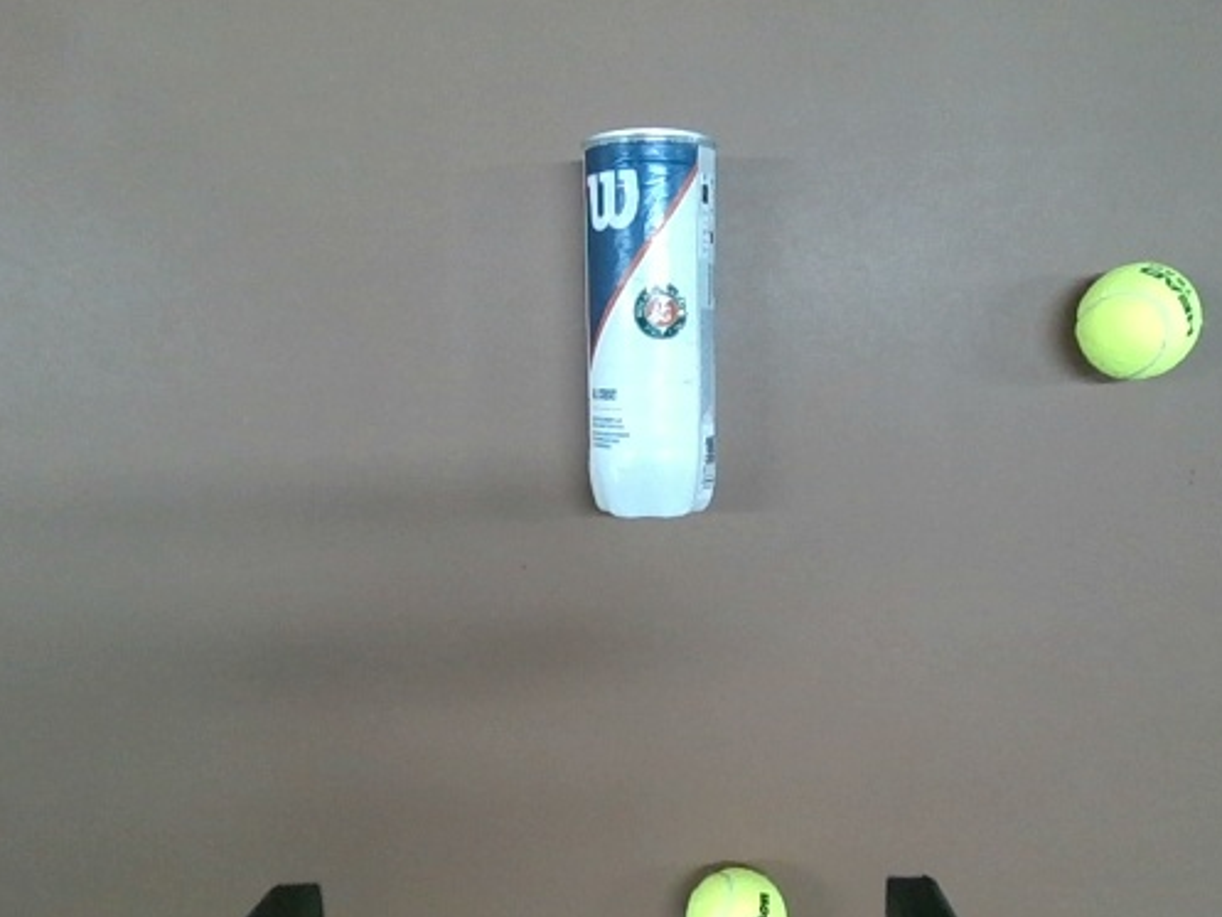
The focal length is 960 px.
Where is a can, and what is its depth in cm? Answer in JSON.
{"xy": [650, 197], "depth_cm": 50.7}
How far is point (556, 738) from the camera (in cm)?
64.3
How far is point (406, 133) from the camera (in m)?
0.57
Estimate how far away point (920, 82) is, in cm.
55.9
